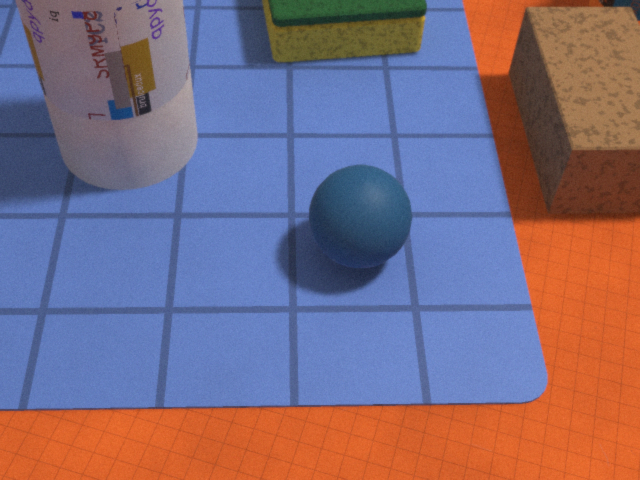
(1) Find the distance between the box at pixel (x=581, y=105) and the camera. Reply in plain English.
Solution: Around 34.0 cm.
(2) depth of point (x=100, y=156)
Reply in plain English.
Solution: 33.9 cm from the camera.
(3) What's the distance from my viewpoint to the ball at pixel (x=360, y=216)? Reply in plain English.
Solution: It's 30.3 cm away.
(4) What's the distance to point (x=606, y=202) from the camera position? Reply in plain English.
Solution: 35.1 cm, roughly.
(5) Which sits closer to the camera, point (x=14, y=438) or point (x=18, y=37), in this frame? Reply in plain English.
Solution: Looks like point (x=14, y=438).
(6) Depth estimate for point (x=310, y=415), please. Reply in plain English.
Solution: Estimated at 29.4 cm.
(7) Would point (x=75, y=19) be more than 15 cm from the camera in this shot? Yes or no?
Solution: yes
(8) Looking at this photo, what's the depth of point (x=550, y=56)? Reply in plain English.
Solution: Roughly 35.9 cm.
